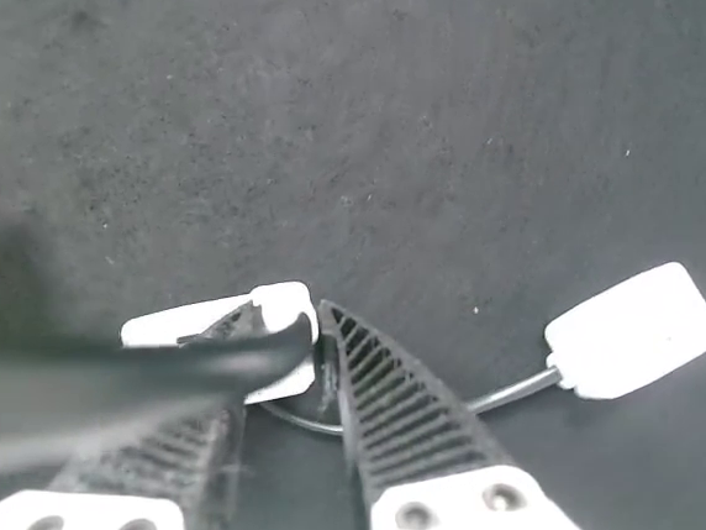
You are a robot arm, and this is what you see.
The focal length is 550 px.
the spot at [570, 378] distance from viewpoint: 19.5 cm
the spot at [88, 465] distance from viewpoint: 8.4 cm
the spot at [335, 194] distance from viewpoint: 20.2 cm
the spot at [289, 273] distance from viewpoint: 19.4 cm
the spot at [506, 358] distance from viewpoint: 20.1 cm
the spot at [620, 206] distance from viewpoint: 22.1 cm
